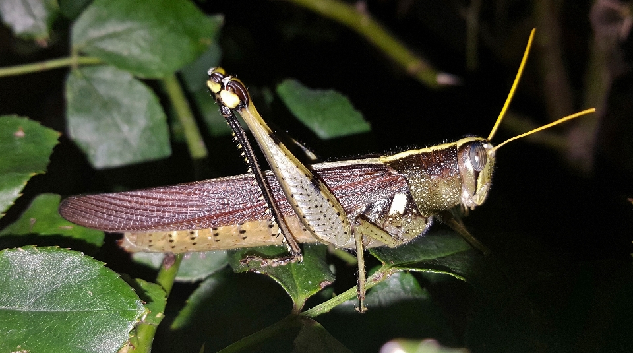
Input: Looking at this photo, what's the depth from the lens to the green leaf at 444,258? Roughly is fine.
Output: About 7 cm.
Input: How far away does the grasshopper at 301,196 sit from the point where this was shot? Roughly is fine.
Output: Around 8 cm.
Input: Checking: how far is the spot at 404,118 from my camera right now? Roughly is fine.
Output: 11 cm.
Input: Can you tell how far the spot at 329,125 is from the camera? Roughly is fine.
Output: 9 cm.
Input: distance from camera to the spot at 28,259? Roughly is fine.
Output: 6 cm from the camera.
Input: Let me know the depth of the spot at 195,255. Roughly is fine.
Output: The spot at 195,255 sits about 8 cm away.
